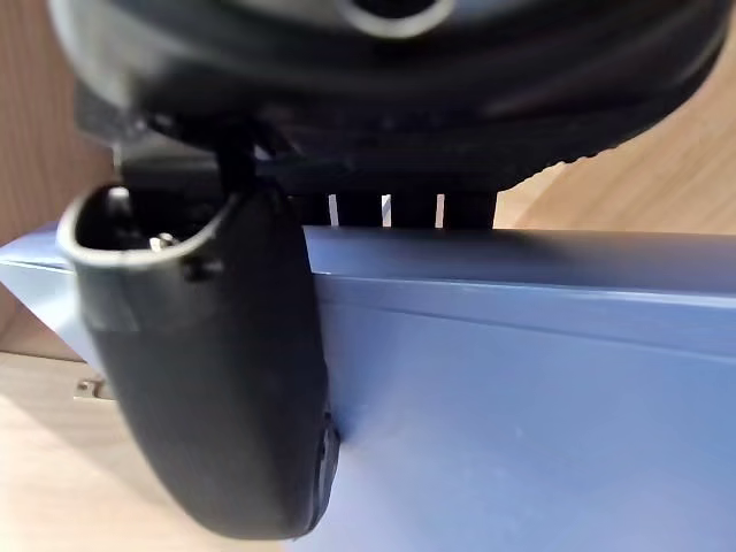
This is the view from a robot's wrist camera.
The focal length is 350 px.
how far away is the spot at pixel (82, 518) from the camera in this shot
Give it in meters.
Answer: 0.336 meters.
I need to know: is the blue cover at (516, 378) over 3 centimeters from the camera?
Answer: Yes.
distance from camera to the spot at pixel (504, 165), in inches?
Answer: 2.6 inches.
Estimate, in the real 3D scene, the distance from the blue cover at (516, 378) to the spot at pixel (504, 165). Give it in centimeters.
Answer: 4.0 centimeters.
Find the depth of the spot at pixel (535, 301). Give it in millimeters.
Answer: 57 millimeters.
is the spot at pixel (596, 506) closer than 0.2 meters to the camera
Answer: Yes.
